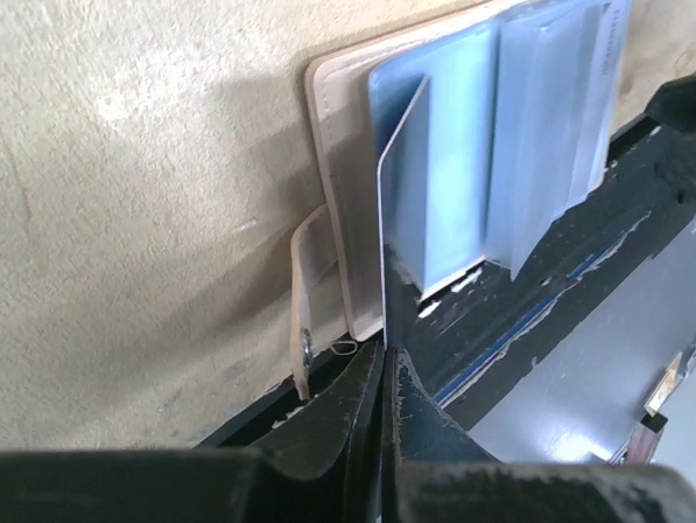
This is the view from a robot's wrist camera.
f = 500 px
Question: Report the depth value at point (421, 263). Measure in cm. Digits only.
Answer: 18.5

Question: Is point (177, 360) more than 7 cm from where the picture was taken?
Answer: yes

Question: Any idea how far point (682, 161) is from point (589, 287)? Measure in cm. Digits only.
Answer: 17.5

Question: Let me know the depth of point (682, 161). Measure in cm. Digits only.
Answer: 13.9

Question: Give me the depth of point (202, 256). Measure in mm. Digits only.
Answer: 136

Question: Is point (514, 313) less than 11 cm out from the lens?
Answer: no

